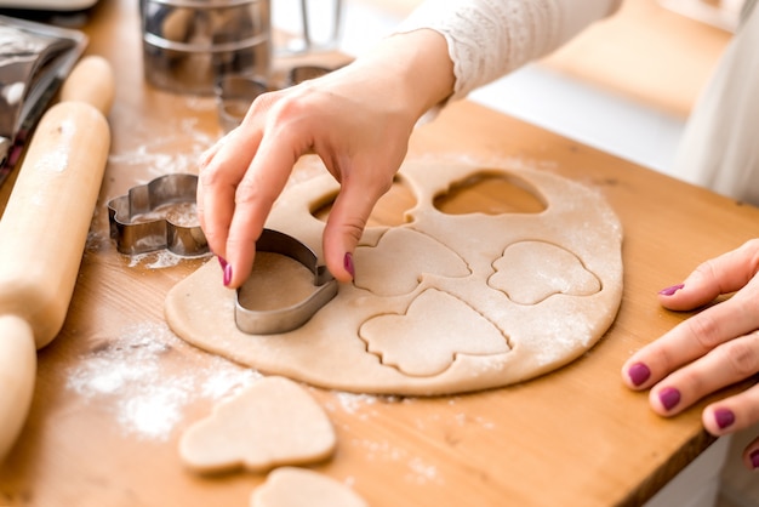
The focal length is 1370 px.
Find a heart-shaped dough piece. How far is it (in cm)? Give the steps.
Pixel: (260, 431)
Edges: (180, 446), (327, 417)
Apparent size = sqrt((327 - 180)^2 + (446 - 417)^2) = 150 px
Real size: about 7.4 cm
Distance from the camera = focal length * real size / apparent size = 1370 * 7.4 / 150 = 67.6 cm
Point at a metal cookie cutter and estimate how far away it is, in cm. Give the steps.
Pixel: (292, 311)
Edges: (264, 334), (308, 248)
Apparent size = sqrt((308 - 264)^2 + (334 - 248)^2) = 97 px
Real size: about 5.3 cm
Distance from the camera = focal length * real size / apparent size = 1370 * 5.3 / 97 = 74.9 cm
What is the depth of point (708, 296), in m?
0.78
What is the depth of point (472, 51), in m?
0.88
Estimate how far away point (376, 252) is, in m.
0.81
